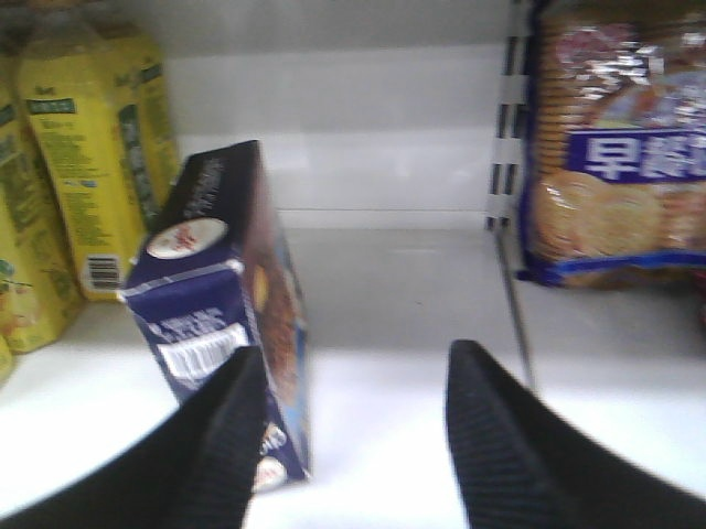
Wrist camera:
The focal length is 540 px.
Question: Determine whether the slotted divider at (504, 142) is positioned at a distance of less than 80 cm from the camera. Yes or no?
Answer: yes

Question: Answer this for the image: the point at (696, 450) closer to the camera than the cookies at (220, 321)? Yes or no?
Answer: no

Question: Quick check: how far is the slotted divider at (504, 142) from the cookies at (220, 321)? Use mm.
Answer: 310 mm

